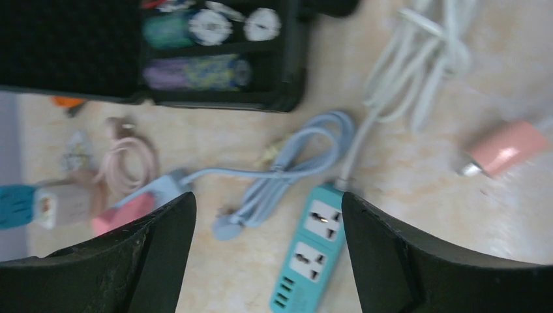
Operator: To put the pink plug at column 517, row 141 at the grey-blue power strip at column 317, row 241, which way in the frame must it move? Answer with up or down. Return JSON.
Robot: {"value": "down"}
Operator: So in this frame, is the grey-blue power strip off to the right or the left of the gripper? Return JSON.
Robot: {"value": "right"}
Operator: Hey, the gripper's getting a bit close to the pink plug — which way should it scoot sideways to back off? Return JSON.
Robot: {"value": "left"}
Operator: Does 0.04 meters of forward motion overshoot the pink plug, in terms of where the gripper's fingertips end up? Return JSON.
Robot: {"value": false}
